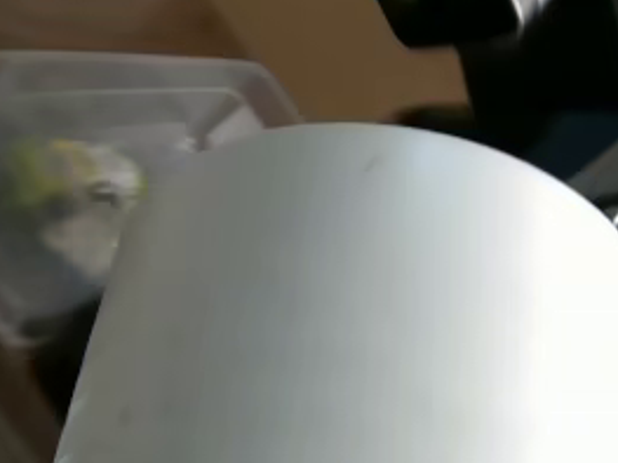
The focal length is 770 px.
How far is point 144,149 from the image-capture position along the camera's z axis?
644 millimetres

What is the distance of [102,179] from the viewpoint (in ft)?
1.758

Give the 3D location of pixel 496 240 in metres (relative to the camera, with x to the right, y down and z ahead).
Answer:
(0.021, 0.001, 0.083)

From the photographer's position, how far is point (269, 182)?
0.086m

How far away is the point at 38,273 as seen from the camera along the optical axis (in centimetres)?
47.5

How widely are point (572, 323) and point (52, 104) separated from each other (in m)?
0.443

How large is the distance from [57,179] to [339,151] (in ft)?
1.466

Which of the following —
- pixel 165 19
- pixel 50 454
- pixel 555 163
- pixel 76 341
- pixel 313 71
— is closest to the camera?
pixel 555 163

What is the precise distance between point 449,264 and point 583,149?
94mm

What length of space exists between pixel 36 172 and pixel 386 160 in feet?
1.455

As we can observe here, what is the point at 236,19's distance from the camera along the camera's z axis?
0.967 metres

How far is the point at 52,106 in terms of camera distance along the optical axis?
479 millimetres

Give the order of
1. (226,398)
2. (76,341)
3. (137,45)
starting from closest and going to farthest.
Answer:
1. (226,398)
2. (76,341)
3. (137,45)

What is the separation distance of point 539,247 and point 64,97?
0.442 meters

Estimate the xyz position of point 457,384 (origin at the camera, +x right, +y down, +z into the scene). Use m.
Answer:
(0.014, 0.015, 0.073)

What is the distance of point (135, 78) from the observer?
53.5 cm

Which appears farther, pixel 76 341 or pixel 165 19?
pixel 165 19

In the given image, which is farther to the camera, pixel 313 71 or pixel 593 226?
pixel 313 71

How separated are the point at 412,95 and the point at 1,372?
23.76 inches

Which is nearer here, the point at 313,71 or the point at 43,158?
the point at 43,158

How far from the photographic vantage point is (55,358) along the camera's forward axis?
1.456 ft

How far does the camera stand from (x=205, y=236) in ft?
0.284

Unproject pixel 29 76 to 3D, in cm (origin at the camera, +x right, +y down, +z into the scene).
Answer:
(-15.5, -8.6, 43.3)
